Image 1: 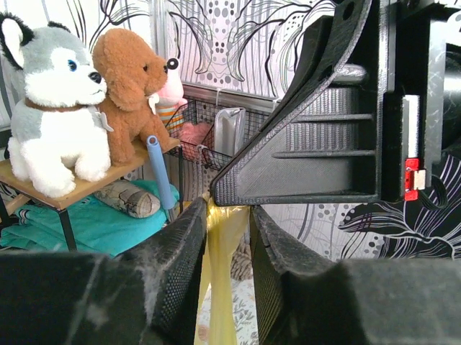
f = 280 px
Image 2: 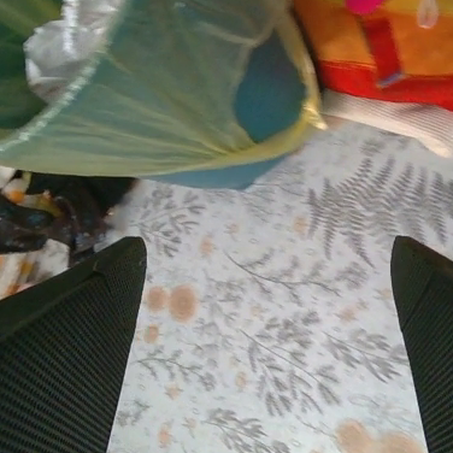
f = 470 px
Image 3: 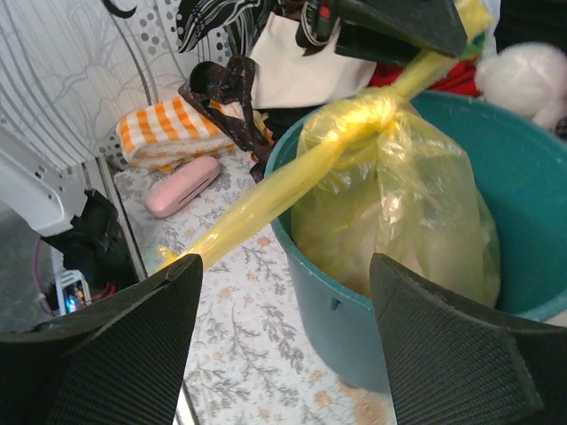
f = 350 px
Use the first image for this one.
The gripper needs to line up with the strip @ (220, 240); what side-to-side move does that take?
left by 0.003 m

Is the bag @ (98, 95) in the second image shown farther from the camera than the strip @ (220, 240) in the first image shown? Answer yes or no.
yes

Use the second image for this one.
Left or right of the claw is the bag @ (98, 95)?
left

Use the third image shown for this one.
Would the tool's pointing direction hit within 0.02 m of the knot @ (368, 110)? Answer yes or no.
no

